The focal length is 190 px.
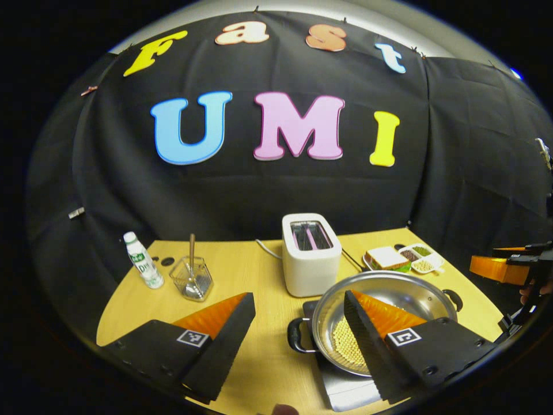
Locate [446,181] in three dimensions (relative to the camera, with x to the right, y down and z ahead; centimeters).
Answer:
(92.3, -17.4, 69.8)

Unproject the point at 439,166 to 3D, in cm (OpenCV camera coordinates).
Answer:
(89.6, -27.2, 71.6)

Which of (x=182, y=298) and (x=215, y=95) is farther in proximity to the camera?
(x=215, y=95)

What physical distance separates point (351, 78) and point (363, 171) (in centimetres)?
50.8

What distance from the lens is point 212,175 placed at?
70.7 cm

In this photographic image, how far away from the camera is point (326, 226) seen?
48.5 centimetres

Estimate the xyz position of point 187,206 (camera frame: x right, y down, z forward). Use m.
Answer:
(-0.384, -0.009, 0.737)

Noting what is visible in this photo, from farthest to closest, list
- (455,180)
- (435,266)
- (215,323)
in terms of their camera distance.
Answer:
(455,180) > (435,266) > (215,323)

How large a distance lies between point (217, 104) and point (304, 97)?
34.2 centimetres

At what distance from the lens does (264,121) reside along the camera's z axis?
64.8 centimetres

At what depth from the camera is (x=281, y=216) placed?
0.816 meters

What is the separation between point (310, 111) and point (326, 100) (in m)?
0.097

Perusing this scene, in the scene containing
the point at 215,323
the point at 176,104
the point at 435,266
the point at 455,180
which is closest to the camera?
the point at 215,323

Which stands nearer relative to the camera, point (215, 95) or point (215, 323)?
point (215, 323)

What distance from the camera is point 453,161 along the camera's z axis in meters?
0.633

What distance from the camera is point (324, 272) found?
38.8 centimetres

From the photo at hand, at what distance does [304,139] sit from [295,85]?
0.275m

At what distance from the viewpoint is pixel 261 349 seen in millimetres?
283

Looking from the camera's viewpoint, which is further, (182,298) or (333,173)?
(333,173)

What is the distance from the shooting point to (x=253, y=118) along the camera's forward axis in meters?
0.638

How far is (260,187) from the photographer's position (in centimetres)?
75.4

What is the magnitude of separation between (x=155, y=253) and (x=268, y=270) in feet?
1.566

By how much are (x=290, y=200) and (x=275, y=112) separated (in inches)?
16.63
